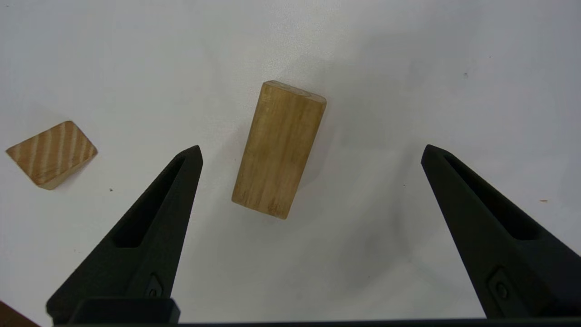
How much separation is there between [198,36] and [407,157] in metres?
0.127

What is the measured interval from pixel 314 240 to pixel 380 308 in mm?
66

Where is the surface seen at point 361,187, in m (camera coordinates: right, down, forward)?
(0.038, 0.011, 0.167)

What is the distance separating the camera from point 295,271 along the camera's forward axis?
18.9cm

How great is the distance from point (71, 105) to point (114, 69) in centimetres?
3.7

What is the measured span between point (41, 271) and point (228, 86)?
7.86 inches

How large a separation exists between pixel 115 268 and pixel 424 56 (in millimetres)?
151

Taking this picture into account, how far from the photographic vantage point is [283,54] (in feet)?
0.489

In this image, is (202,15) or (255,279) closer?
(202,15)

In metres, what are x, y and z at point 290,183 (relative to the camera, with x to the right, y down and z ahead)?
(-0.002, 0.008, 0.138)

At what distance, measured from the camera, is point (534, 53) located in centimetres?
13.8

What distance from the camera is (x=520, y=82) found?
5.59 inches

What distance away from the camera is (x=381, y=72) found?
14.7 cm

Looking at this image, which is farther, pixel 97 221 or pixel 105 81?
pixel 97 221

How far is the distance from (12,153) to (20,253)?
99 millimetres

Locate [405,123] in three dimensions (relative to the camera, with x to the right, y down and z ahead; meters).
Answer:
(0.058, -0.023, 0.154)

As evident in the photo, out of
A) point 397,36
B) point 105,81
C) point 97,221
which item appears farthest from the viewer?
point 97,221

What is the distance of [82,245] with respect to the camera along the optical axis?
20.1 cm

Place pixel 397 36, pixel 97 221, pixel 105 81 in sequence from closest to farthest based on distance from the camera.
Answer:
1. pixel 397 36
2. pixel 105 81
3. pixel 97 221

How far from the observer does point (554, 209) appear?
16.0 centimetres

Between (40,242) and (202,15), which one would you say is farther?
(40,242)

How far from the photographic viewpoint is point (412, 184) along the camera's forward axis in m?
0.163

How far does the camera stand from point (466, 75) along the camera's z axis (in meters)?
0.144
